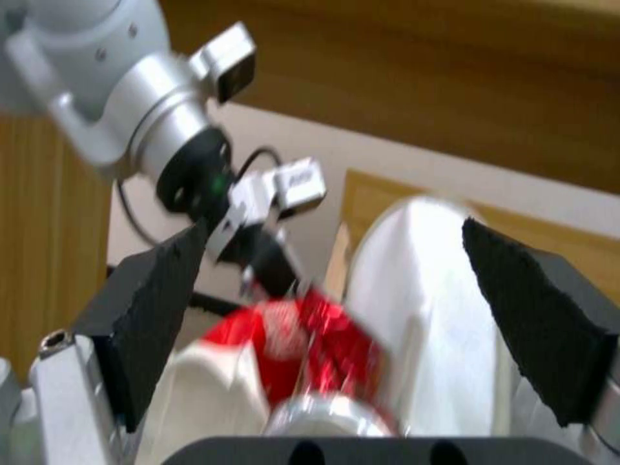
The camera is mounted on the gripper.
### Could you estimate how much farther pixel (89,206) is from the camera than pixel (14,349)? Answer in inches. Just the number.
5.2

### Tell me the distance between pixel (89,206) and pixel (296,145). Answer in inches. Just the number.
24.3

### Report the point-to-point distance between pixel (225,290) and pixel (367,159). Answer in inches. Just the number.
24.3

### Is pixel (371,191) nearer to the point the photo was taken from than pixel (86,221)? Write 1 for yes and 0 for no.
1

